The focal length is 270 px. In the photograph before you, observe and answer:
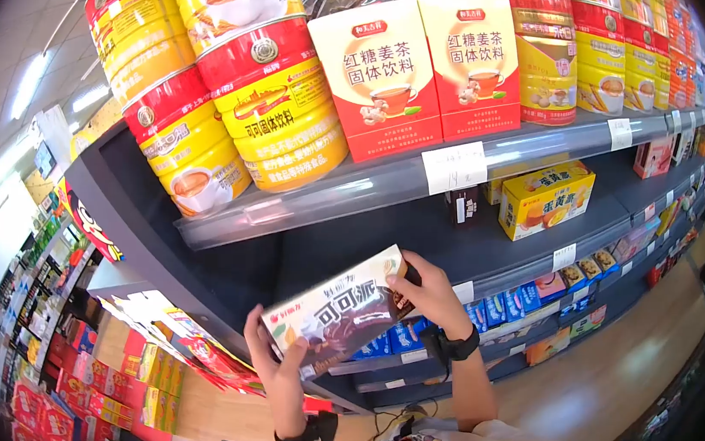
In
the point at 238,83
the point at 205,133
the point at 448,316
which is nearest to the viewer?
the point at 238,83

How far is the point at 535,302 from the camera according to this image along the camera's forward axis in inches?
21.97

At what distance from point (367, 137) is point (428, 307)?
0.792 ft

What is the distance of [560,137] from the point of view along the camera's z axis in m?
0.245

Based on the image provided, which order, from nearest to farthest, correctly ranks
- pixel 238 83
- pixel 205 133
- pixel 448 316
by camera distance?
pixel 238 83
pixel 205 133
pixel 448 316

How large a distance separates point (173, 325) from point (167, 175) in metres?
0.313

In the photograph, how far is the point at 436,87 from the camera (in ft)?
0.747

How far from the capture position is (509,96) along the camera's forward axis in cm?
22.7

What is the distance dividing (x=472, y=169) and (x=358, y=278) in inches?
8.22

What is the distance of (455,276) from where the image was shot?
2.266 ft

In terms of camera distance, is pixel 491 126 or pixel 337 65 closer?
pixel 337 65

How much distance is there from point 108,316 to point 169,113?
10.407 feet

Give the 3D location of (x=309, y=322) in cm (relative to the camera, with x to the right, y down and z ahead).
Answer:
(-5.5, 13.2, 32.2)

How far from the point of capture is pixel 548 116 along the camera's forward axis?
23.4cm

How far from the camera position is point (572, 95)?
212 millimetres

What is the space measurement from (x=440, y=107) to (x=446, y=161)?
56mm

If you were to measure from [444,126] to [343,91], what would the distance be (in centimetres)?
11.2

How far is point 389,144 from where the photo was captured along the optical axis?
0.265 meters

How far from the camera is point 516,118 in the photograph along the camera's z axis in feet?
0.799

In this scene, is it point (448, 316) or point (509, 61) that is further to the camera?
point (448, 316)

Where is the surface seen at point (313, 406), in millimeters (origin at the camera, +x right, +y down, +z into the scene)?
(-171, 854, 987)

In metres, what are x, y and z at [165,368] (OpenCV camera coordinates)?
(-1.374, 1.116, 1.366)
